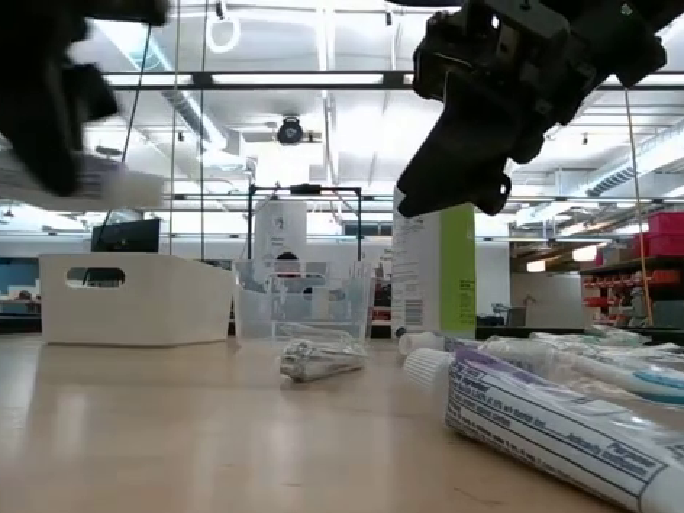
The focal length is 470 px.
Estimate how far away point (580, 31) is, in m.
0.311
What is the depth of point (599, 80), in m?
0.323
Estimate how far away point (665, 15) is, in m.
0.337
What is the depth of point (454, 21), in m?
0.311
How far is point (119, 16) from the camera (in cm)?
26.4
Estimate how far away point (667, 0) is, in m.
0.325
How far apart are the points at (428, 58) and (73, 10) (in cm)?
22.7
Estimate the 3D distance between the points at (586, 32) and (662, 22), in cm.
8.6
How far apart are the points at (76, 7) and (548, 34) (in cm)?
25.0
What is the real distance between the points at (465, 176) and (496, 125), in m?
0.057
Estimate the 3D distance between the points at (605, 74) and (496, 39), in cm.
10.1
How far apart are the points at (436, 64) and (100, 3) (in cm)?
21.9
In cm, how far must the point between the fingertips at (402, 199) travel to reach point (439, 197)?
3.2
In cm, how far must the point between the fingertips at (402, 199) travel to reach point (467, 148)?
5.2
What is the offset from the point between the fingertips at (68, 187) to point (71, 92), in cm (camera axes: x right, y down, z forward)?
-0.7, -5.2, 1.6
